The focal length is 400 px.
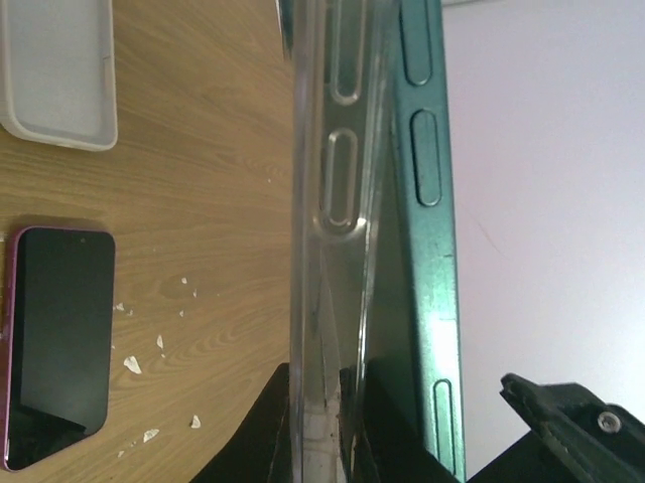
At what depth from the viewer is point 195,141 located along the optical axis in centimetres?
39.7

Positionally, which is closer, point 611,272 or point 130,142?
point 130,142

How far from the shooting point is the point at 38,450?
243mm

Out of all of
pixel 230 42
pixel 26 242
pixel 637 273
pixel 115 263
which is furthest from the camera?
pixel 637 273

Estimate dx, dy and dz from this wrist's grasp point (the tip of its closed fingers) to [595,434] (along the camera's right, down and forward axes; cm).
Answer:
(8.9, 2.8, 3.3)

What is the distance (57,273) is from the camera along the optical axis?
9.88 inches

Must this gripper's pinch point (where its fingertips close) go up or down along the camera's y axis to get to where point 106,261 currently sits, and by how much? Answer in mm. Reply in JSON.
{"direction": "up", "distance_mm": 23}

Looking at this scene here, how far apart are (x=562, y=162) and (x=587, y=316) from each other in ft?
0.830

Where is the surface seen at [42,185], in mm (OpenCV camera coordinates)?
(-177, -38, 250)

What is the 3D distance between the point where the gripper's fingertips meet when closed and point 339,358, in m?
0.029

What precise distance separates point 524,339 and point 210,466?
71.8 cm

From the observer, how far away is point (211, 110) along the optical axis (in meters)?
0.423

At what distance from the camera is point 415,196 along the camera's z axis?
0.062 metres

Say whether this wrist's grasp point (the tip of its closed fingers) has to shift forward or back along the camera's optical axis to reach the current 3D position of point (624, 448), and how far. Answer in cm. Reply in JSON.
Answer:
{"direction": "forward", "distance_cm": 3.1}

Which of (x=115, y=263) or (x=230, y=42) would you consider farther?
(x=230, y=42)

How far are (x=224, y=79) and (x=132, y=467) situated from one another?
394 mm

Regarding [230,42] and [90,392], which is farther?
[230,42]

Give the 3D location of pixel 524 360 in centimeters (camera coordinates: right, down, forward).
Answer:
(34.5, 19.5, 66.4)

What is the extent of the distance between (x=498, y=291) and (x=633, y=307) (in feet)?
0.645

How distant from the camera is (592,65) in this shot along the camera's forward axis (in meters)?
0.618

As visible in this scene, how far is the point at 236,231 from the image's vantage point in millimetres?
478

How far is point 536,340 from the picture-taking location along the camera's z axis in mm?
657

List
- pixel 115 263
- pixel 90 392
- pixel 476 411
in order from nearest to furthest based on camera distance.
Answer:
pixel 90 392, pixel 115 263, pixel 476 411

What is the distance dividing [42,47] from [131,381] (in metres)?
0.249

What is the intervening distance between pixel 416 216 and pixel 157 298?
1.093ft

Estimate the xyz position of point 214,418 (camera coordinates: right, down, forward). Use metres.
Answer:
(-0.119, 0.192, 0.438)

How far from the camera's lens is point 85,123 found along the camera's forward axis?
27.4cm
